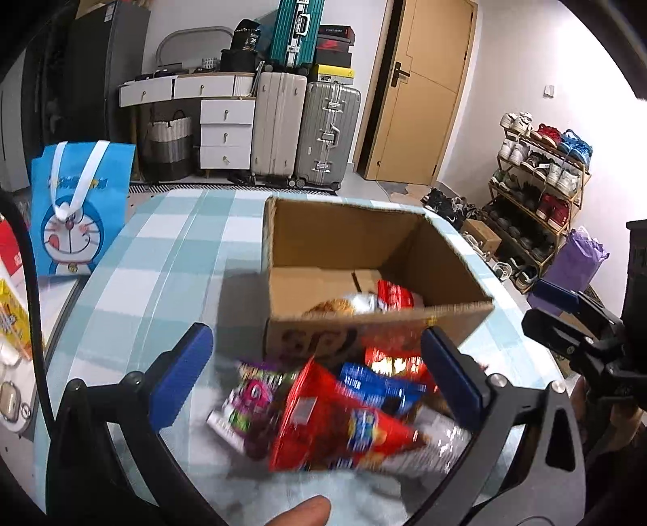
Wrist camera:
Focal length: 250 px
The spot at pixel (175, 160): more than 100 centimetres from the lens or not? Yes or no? Yes.
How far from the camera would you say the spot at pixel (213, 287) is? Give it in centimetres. The camera sees the spot at pixel (213, 287) at a depth of 35.7 centimetres.
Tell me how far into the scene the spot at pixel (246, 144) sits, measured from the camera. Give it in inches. Seen from the camera, the spot at pixel (246, 144) lies at a depth of 74.4 inches.
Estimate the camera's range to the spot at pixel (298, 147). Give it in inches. The camera is separated from the spot at pixel (298, 147) by 79.1 inches.
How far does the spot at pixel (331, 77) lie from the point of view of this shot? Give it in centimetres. The spot at pixel (331, 77) has a depth from the camera of 169.9 centimetres.
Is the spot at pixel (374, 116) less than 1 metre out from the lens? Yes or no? No.
